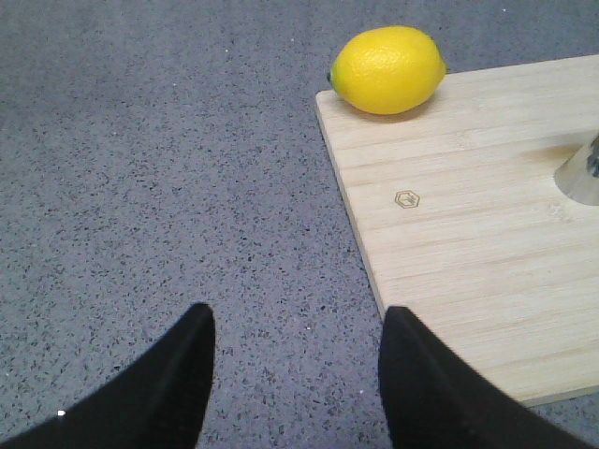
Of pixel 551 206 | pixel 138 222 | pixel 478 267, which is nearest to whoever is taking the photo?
pixel 478 267

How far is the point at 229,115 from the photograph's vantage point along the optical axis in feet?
1.377

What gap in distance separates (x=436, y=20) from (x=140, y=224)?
393 millimetres

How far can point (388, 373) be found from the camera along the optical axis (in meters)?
0.107

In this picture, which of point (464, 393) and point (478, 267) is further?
point (478, 267)

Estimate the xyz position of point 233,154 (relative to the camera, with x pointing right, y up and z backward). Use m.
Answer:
(-0.056, 0.043, -0.385)

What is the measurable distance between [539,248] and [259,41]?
35.2 centimetres

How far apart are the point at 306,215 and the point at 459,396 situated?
265 millimetres

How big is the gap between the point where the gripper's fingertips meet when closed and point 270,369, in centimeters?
16.1

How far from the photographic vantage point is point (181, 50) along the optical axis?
0.494 metres

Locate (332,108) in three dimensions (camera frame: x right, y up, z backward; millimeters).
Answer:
(28, 83, -390)

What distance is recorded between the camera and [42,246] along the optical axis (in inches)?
12.91

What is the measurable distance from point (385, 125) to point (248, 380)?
220 millimetres

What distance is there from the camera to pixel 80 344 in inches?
10.99

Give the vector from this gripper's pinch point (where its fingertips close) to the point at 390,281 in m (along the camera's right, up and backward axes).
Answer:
(0.055, -0.012, -0.162)

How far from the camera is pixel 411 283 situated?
0.909ft

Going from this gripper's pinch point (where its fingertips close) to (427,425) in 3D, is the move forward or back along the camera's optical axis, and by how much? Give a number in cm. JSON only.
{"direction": "back", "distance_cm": 3.3}

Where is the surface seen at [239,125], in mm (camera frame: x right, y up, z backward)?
(-54, 71, -409)

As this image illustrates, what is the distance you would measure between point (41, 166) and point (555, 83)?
44.3 centimetres

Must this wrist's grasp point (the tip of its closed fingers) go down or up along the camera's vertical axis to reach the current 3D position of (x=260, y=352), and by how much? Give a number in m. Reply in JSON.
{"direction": "down", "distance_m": 0.053}

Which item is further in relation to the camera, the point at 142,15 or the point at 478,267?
the point at 142,15

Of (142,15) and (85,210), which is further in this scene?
(142,15)

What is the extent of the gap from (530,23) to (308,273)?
403 mm

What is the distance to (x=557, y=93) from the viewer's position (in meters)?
0.399

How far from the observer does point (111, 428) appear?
64 mm

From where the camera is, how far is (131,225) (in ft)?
1.109

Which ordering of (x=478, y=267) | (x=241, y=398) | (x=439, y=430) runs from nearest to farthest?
(x=439, y=430)
(x=241, y=398)
(x=478, y=267)
